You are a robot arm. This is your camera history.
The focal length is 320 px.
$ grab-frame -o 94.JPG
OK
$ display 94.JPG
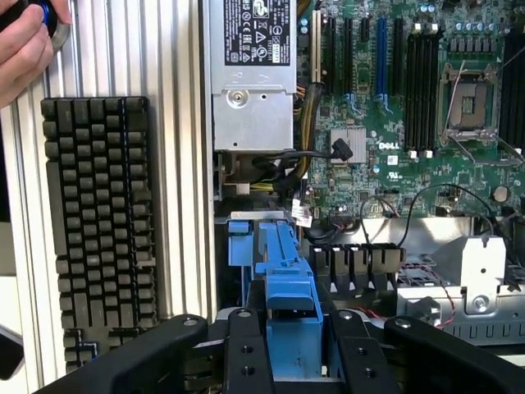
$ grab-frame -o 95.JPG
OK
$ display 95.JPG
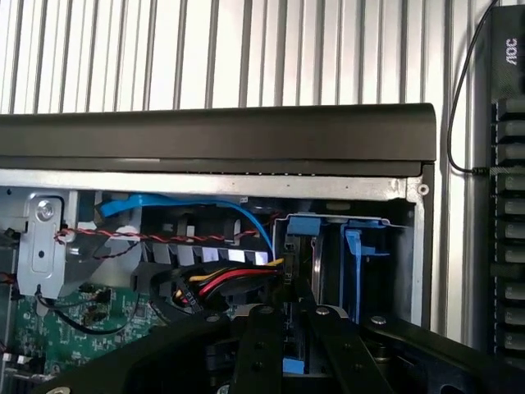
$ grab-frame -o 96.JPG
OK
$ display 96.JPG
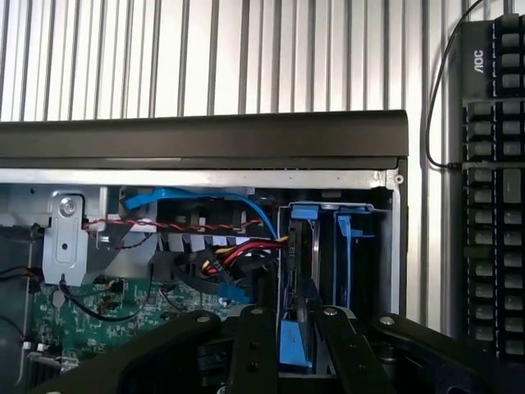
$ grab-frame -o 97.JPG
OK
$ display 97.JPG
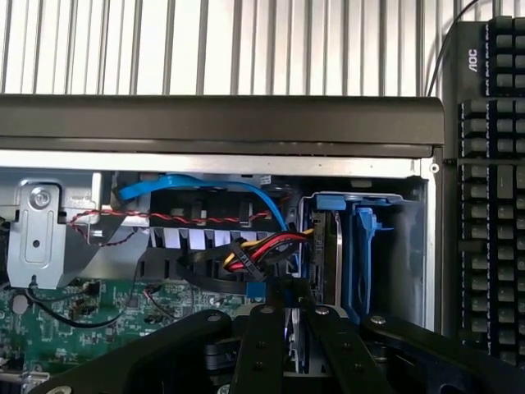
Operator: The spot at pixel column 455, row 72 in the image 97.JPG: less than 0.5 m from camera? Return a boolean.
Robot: true
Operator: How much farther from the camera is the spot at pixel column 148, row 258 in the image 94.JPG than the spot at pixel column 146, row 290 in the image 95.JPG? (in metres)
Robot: 0.143 m
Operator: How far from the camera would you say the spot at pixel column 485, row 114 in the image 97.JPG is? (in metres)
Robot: about 0.309 m
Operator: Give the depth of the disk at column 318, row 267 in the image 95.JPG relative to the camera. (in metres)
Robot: about 0.176 m
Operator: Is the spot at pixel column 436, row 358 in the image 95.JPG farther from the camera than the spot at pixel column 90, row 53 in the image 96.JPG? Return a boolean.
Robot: false
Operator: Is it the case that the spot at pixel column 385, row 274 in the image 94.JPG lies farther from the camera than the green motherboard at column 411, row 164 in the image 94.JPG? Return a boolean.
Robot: false
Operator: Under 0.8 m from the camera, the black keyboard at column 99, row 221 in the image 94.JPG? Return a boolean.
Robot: true
